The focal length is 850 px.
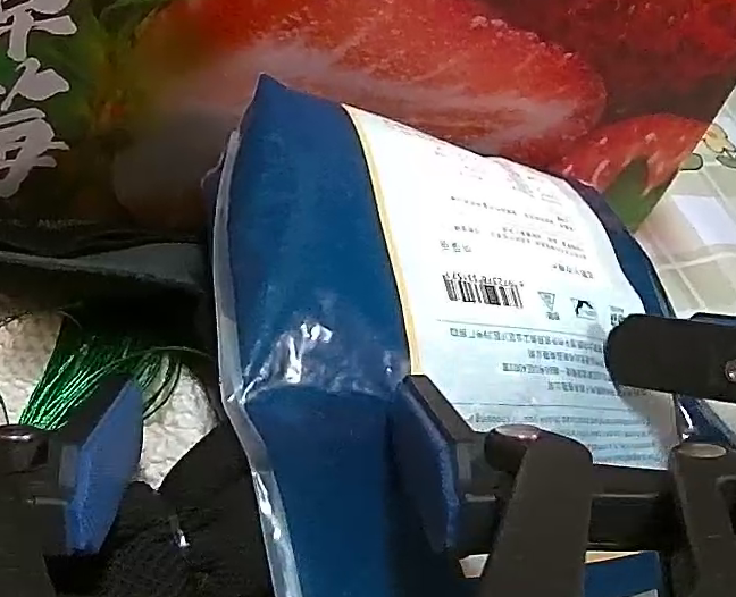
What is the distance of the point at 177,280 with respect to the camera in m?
0.196

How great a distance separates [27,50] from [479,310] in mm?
129

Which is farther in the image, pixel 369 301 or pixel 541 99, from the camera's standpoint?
pixel 541 99

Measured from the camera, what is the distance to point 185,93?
8.73 inches

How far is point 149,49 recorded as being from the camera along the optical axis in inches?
8.12

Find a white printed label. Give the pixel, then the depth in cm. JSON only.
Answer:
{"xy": [502, 288], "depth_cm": 20.8}

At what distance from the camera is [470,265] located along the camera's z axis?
0.206 metres

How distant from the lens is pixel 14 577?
0.229 ft

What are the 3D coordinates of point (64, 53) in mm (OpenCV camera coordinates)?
(-77, -62, 200)

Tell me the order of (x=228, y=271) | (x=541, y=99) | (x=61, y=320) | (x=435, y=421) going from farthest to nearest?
(x=541, y=99) → (x=61, y=320) → (x=228, y=271) → (x=435, y=421)

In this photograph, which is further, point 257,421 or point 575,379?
point 575,379

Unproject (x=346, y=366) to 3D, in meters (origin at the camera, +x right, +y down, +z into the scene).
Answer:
(-0.004, 0.013, 0.169)

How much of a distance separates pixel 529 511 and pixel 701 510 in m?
0.019

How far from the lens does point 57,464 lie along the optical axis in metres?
0.100

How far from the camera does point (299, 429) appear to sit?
0.518ft

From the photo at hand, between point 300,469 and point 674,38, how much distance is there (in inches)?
7.48

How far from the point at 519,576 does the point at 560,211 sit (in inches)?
7.06

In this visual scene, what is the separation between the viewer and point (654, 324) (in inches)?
8.15
